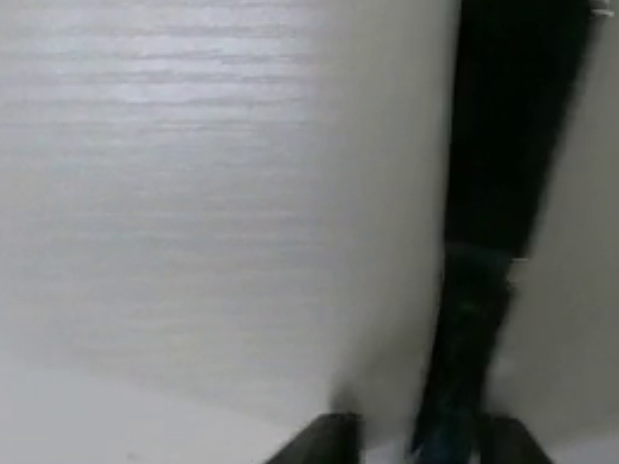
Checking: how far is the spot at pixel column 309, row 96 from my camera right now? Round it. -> 11 cm.
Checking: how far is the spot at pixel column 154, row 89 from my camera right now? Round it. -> 12 cm.
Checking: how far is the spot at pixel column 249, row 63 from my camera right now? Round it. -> 11 cm.
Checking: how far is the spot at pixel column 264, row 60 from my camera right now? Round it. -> 11 cm.
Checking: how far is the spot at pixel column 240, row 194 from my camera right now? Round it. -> 12 cm.
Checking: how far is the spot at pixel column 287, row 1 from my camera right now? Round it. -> 11 cm.
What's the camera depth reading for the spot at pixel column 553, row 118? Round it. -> 11 cm.
